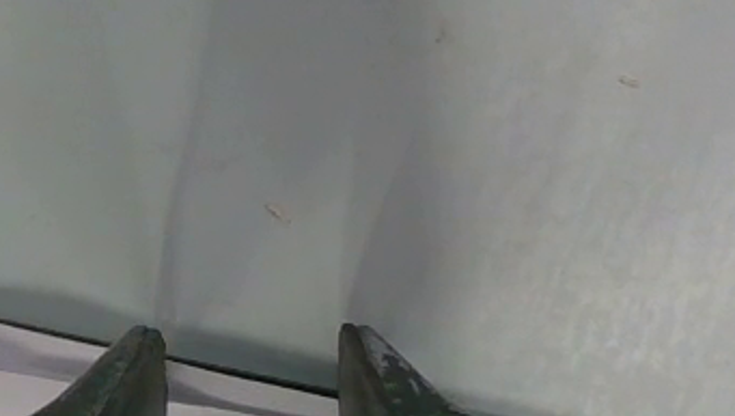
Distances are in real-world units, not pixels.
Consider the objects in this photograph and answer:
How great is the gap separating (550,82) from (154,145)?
0.061m

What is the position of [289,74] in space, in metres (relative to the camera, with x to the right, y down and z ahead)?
(-0.012, -0.020, 0.143)

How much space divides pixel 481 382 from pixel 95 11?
8.5cm

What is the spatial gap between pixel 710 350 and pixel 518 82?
0.171 feet

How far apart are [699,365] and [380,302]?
0.166 feet

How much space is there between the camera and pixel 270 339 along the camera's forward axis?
15.2 centimetres

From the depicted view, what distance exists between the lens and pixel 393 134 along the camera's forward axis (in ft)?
0.474

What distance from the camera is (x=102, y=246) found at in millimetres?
149

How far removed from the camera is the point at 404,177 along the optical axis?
0.146 m

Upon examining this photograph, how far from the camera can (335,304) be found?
0.151 meters

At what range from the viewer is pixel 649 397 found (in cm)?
15.3

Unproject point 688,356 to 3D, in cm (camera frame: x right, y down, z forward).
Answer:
(5.0, 2.3, 15.1)

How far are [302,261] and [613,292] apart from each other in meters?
0.049

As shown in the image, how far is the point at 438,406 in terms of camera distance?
0.107 metres

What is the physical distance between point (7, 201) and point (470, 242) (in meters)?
0.076

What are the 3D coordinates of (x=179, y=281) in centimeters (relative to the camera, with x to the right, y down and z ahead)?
(-3.1, 1.2, 15.0)

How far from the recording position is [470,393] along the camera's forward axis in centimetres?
15.4

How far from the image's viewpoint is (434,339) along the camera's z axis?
15.2 centimetres
